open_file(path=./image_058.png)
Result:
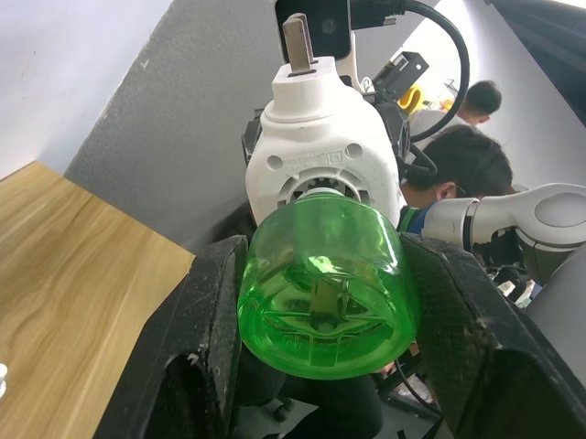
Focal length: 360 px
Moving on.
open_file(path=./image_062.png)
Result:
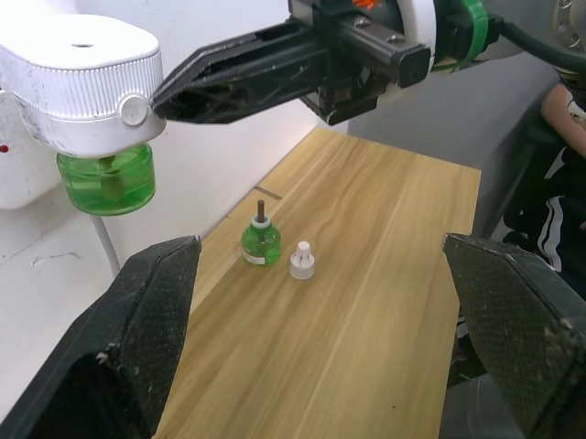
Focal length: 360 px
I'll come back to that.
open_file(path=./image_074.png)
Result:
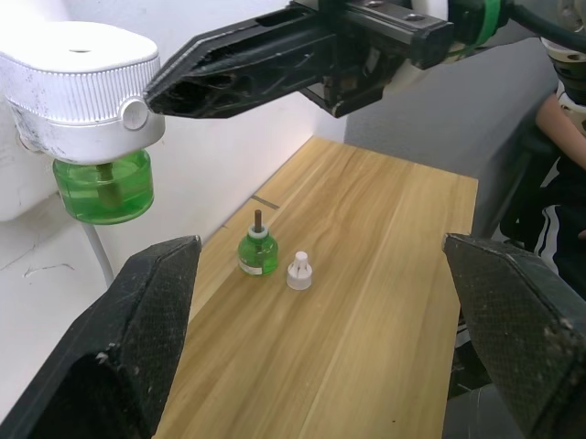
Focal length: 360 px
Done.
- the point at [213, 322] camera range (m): 0.371
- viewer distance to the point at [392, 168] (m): 0.616
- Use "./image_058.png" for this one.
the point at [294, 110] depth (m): 0.117
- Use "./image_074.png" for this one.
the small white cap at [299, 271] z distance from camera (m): 0.389
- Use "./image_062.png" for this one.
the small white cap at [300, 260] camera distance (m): 0.392
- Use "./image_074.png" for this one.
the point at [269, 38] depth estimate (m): 0.131
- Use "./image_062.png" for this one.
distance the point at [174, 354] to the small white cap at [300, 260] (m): 0.317
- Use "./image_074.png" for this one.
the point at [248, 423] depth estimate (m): 0.300
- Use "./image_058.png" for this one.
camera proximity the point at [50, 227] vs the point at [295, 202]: point at [295, 202]
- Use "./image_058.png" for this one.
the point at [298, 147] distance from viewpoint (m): 0.119
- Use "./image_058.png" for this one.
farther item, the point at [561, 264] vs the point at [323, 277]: point at [561, 264]
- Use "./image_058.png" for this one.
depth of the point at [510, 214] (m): 0.298
